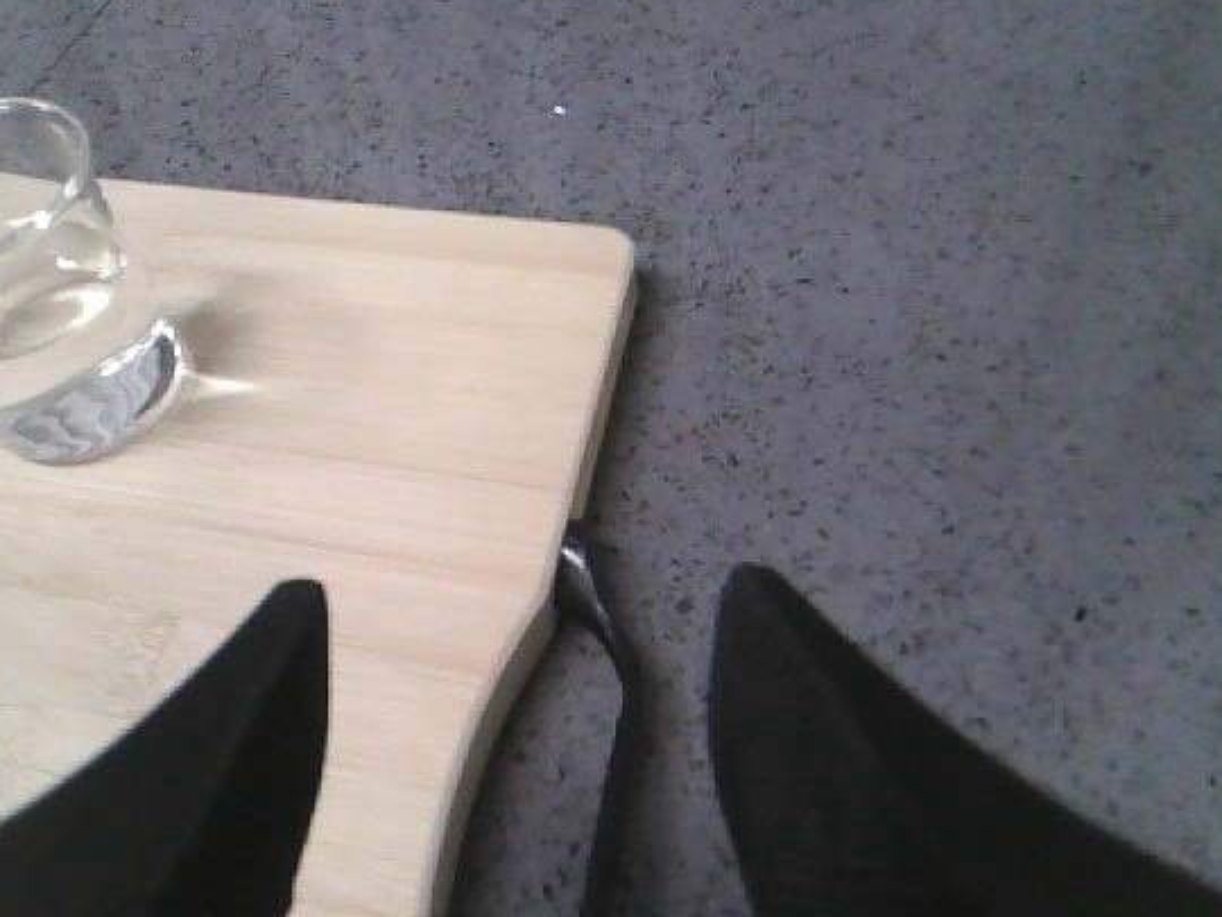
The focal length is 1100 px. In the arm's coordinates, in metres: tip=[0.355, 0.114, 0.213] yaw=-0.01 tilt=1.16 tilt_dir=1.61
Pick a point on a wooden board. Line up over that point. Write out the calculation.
Wooden board: pixel (385, 429)
Going straight down, the gripper lands at: (604, 906)
Gap right in the picture: about -0.037 m
Gap up in the picture: about 0.092 m
Picture right, in the arm's axes = (cos(yaw), sin(yaw)) = (cos(-0.01), sin(-0.01)) = (1.000, -0.010)
Picture up, in the arm's axes = (-sin(yaw), cos(yaw)) = (0.010, 1.000)
Move = gap right * picture right + gap up * picture up = -0.037 * (1.000, -0.010) + 0.092 * (0.010, 1.000) = (-0.036, 0.092) m
Goal = tip + move = (0.355, 0.114) + (-0.036, 0.092) = (0.319, 0.206) m
Distance to move = sqrt((-0.036)^2 + 0.092^2) = 0.099 m
Already lined up (within 0.02 m)? 0.099 >= 0.02, so no
